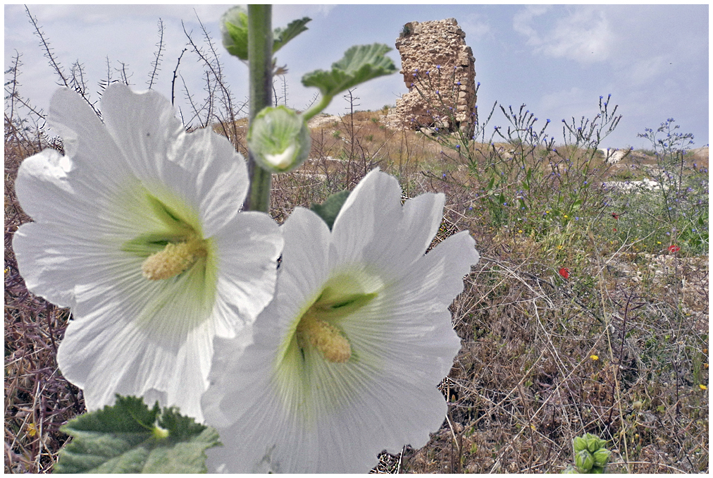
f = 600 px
the yellow stamen column seen at x=173, y=259–the green leaf seen at x=351, y=69 distance (inches) = 3
